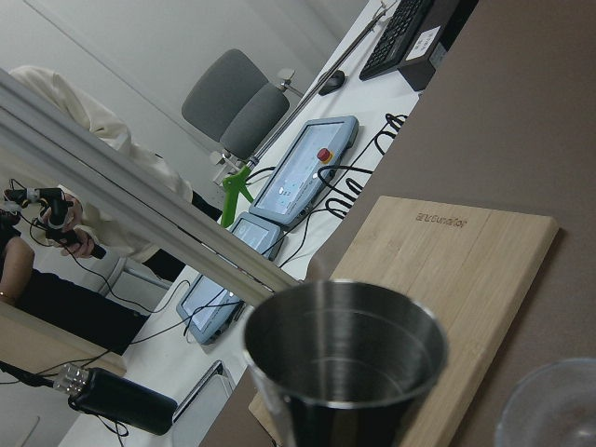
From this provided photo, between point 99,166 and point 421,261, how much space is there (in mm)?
360

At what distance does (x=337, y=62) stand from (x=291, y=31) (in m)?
1.524

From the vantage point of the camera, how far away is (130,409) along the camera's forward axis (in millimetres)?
797

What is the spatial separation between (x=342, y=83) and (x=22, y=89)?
92.2 cm

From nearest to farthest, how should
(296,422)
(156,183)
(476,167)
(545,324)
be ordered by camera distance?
(296,422), (545,324), (156,183), (476,167)

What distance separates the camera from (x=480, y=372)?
1.213ft

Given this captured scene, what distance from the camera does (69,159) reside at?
0.438 meters

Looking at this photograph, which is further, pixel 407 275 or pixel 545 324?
pixel 407 275

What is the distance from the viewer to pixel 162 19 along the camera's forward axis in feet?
7.618

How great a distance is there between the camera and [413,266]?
48.1 cm

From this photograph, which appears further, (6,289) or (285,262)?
(6,289)

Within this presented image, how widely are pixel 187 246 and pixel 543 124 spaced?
0.433 m

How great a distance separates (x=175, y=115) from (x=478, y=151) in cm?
215.6

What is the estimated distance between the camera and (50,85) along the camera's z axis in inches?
48.94

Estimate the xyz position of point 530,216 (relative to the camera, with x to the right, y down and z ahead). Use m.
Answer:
(0.222, -0.009, 0.415)

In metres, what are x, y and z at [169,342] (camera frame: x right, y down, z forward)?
(-0.315, 0.283, 1.054)

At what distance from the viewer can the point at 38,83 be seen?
123.0 centimetres

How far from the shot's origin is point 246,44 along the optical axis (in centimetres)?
256.9

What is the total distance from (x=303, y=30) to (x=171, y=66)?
77.9 cm

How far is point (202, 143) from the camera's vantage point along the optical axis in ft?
8.257

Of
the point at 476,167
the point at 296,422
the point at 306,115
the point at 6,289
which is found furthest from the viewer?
the point at 6,289

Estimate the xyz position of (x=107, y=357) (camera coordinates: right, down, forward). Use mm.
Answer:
(-488, 335, 1107)

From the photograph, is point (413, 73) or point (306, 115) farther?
point (306, 115)
